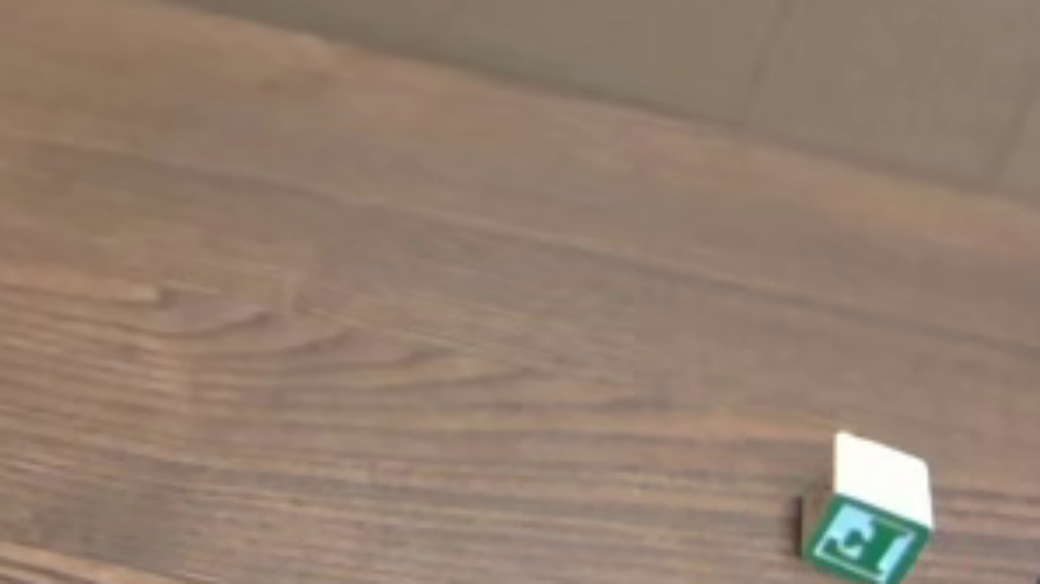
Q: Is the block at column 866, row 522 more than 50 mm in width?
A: No.
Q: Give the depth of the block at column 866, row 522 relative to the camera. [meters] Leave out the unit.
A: 0.335
